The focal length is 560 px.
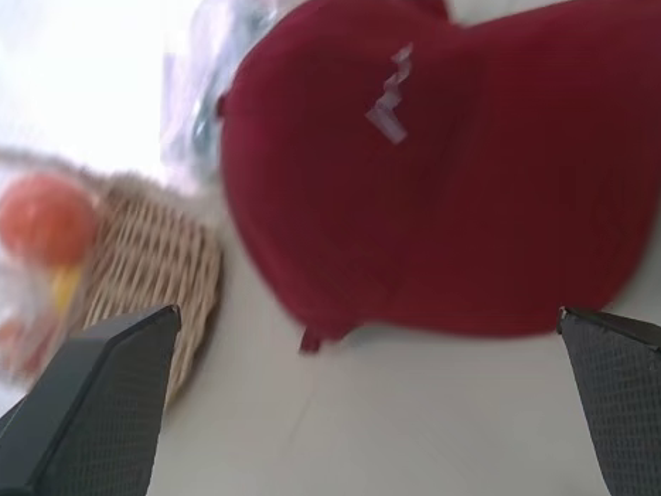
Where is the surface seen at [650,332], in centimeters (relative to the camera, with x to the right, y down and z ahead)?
(4.7, 1.2, 8.2)

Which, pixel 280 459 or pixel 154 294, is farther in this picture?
pixel 154 294

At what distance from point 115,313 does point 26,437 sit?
43.1 cm

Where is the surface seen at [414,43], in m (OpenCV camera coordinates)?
(0.038, -0.094, 0.264)

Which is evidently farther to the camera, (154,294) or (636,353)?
(154,294)

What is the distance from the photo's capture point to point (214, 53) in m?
0.559

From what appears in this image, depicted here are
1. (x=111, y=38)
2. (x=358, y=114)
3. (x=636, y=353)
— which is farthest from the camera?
(x=111, y=38)

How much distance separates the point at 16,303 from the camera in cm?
44.2

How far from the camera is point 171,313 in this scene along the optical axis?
100 mm

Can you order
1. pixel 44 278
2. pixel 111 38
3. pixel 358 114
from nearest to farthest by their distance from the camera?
pixel 358 114, pixel 44 278, pixel 111 38

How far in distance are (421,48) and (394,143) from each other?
0.048 metres

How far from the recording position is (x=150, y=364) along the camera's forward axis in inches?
3.40

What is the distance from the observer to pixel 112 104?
816 millimetres

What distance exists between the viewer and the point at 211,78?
1.766ft

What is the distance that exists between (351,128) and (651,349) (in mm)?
191

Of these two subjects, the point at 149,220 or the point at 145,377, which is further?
the point at 149,220

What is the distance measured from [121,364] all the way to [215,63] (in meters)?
0.516

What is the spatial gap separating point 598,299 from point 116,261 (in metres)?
0.387

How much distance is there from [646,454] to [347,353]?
0.234 meters

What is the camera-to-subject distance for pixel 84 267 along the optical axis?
0.453 metres

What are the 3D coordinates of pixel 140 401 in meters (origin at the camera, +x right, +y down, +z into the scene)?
(-0.028, 0.023, 0.081)

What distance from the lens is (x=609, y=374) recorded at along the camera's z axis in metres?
0.087

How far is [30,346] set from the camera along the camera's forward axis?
0.463 m
